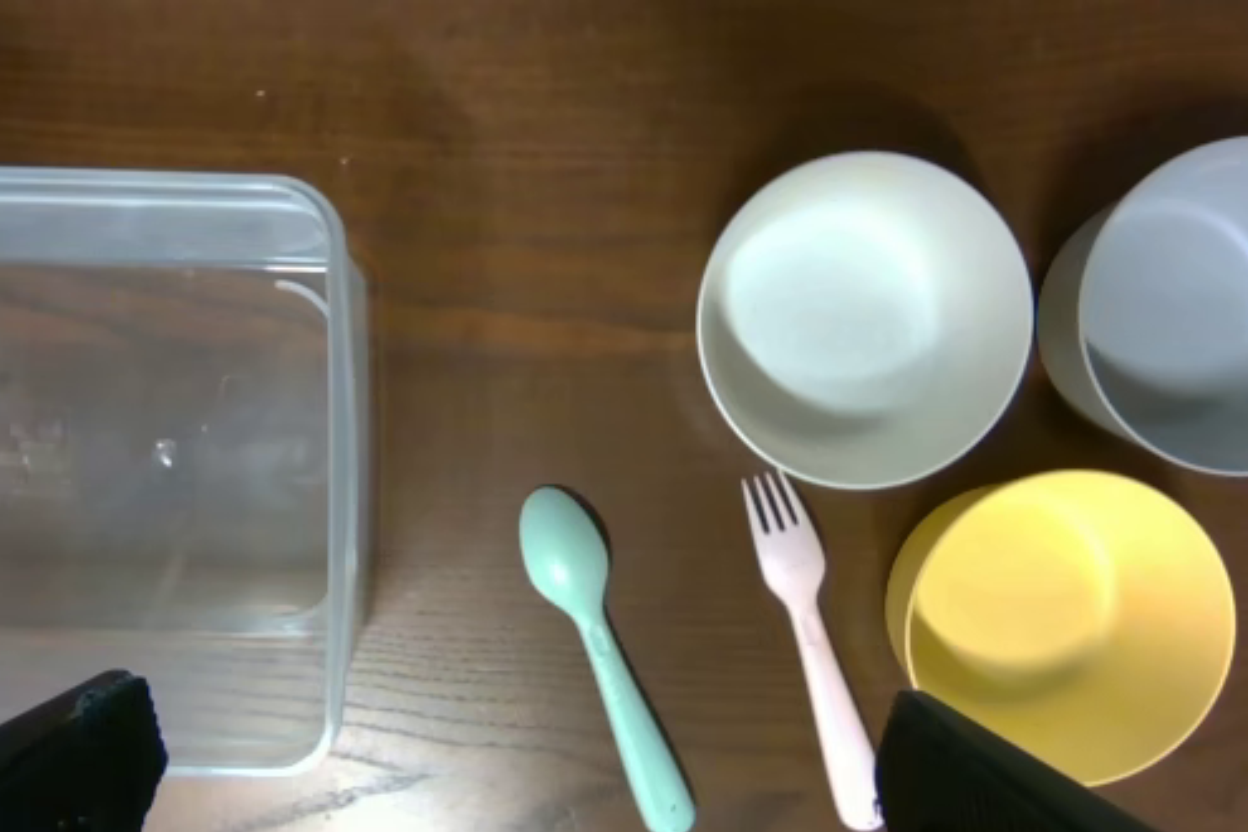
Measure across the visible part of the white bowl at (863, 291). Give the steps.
Physical span ≈ 12.1 cm
Edges: (866, 152), (866, 487)
Apparent span = 487 - 152 = 335 px
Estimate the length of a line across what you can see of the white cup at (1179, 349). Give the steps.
Physical span ≈ 11.3 cm
Edges: (1179, 157), (1179, 462)
Apparent span = 462 - 157 = 305 px
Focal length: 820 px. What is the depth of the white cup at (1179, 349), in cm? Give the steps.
Depth = focal length × physical span / apparent span = 820 × 11.3 / 305 = 30.4 cm
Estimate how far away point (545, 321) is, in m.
0.340
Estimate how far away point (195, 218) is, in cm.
27.9
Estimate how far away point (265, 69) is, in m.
0.336
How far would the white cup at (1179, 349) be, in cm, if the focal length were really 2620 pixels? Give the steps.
Depth = focal length × physical span / apparent span = 2620 × 11.3 / 305 = 97.1 cm
